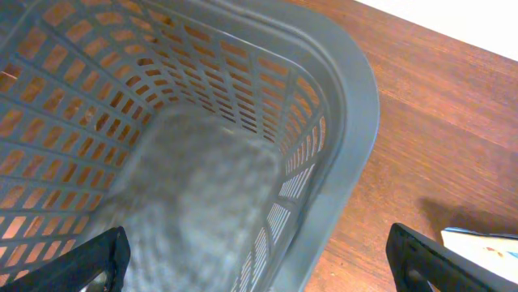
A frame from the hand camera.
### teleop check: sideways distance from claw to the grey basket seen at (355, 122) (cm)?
right by 5.3

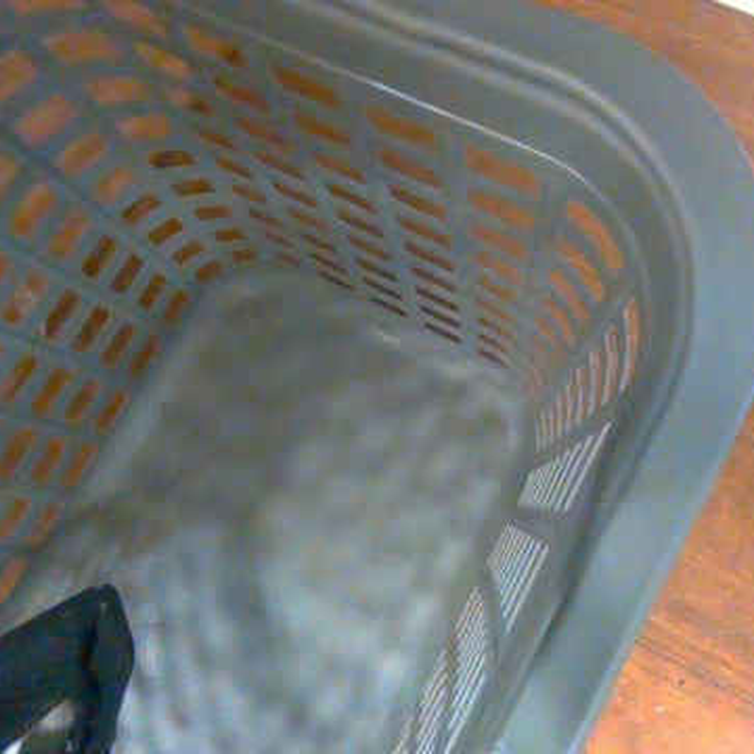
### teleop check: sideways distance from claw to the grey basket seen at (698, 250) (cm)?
right by 4.9

